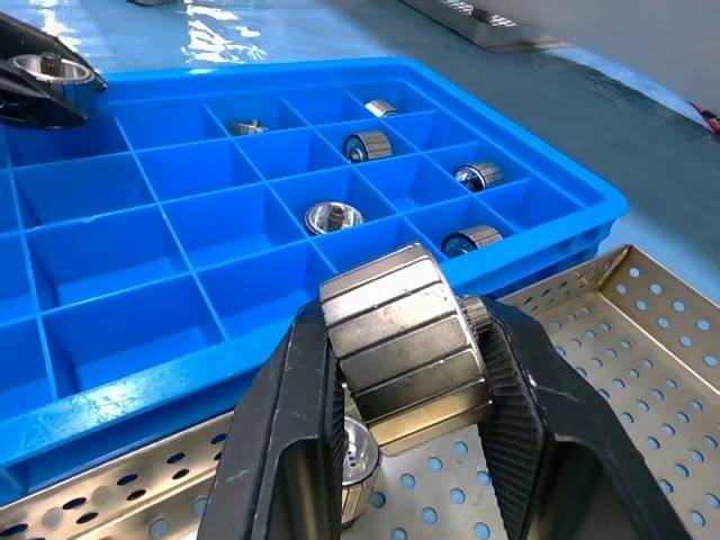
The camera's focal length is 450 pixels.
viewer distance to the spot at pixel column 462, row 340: 2.9 inches.
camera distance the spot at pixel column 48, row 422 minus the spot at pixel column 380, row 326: 1.5 inches.
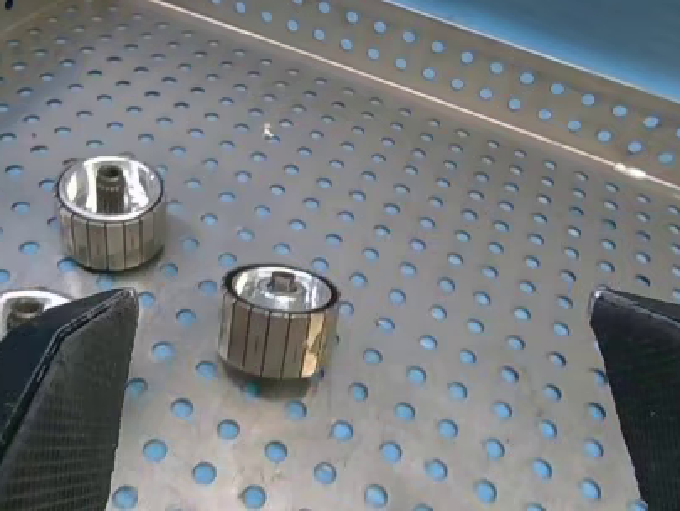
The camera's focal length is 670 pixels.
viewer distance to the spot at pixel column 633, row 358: 3.7 inches.
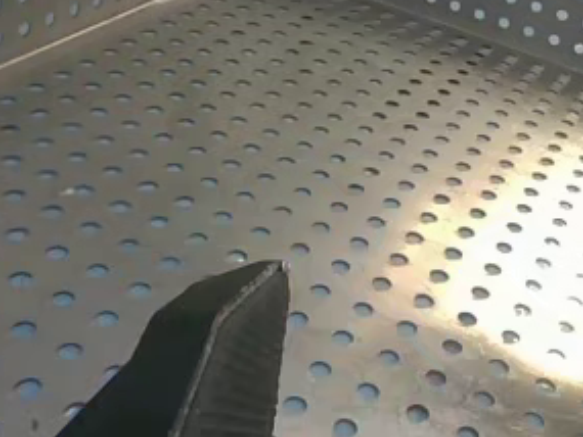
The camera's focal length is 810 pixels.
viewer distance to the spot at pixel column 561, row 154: 13.3 inches.
